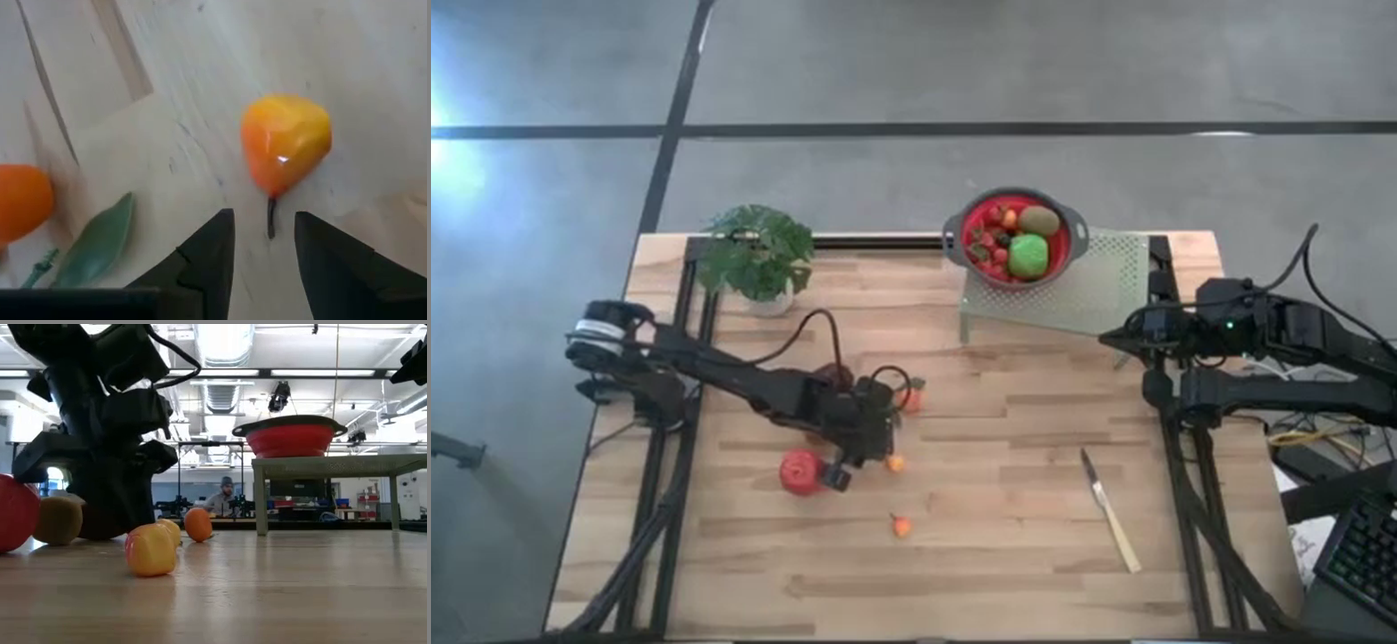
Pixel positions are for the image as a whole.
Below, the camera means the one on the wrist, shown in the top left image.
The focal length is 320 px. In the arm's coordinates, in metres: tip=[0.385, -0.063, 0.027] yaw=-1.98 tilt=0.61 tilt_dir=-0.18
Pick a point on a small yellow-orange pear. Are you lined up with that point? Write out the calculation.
Small yellow-orange pear: pixel (284, 143)
Going straight down, the gripper lands at: (268, 225)
Gap right in the picture ~ 0.008 m
Gap up in the picture ~ 0.024 m
Picture right, in the arm's axes = (cos(yaw), sin(yaw)) = (cos(-1.98), sin(-1.98)) = (-0.398, -0.917)
Picture up, in the arm's axes = (-sin(yaw), cos(yaw)) = (0.917, -0.398)
Move = gap right * picture right + gap up * picture up = 0.008 * (-0.398, -0.917) + 0.024 * (0.917, -0.398) = (0.019, -0.017) m
Goal = tip + move = (0.385, -0.063) + (0.019, -0.017) = (0.404, -0.080) m
Distance to move = sqrt(0.019**2 + (-0.017)**2) = 0.025 m
Lined up (within 0.02 m)? 0.025 >= 0.02, so no
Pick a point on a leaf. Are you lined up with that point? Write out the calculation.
Leaf: pixel (102, 244)
Going straight down, the gripper lands at: (268, 225)
Gap right in the picture ~ -0.066 m
Gap up in the picture ~ -0.007 m
Picture right, in the arm's axes = (cos(yaw), sin(yaw)) = (cos(-1.98), sin(-1.98)) = (-0.398, -0.917)
Picture up, in the arm's axes = (-sin(yaw), cos(yaw)) = (0.917, -0.398)
Move = gap right * picture right + gap up * picture up = -0.066 * (-0.398, -0.917) + (-0.007) * (0.917, -0.398) = (0.020, 0.063) m
Goal = tip + move = (0.385, -0.063) + (0.020, 0.063) = (0.405, 0.000) m
Distance to move = sqrt(0.020**2 + 0.063**2) = 0.066 m
Lined up (within 0.02 m)? 0.066 >= 0.02, so no
